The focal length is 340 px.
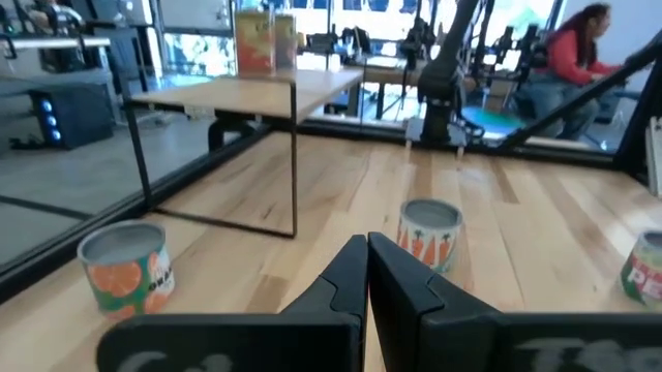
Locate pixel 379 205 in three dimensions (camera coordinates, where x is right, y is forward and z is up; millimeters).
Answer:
(66, 495, -23)

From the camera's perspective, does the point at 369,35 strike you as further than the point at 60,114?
Yes

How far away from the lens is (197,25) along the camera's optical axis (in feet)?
12.46

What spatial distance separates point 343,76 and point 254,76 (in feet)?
0.52

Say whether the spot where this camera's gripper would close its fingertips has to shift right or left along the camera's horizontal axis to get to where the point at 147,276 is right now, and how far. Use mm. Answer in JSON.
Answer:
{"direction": "left", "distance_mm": 170}

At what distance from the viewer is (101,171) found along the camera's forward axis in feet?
8.25

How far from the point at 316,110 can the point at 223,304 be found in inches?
9.64

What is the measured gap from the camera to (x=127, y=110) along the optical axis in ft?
1.25

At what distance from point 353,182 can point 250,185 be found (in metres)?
0.17

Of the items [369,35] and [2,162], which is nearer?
[2,162]

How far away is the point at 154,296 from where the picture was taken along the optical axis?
29.5 cm

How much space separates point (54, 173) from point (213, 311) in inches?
114.84

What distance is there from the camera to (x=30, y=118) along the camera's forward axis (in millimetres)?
2974

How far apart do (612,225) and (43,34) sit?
4191 millimetres

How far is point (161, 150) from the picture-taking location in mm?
2880

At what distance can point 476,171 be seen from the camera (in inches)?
24.82

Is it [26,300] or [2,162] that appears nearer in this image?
[26,300]

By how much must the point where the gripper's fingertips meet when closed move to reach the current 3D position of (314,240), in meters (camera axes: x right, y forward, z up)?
(-0.033, 0.298, -0.042)

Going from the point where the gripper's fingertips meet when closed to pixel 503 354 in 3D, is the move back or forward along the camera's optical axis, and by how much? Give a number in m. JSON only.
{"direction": "back", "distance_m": 0.073}

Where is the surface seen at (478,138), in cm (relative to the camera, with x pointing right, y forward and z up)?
(31.3, 72.6, 11.0)

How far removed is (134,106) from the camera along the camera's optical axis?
38.0 cm

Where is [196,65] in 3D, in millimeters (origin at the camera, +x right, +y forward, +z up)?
(-1622, 3914, 1459)

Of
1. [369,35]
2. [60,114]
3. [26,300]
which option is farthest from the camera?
[369,35]

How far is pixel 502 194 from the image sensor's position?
0.54 meters

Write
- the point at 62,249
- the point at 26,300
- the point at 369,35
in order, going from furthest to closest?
1. the point at 369,35
2. the point at 62,249
3. the point at 26,300

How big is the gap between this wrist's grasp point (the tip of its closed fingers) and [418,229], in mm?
248

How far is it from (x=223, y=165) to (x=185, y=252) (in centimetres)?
25.4
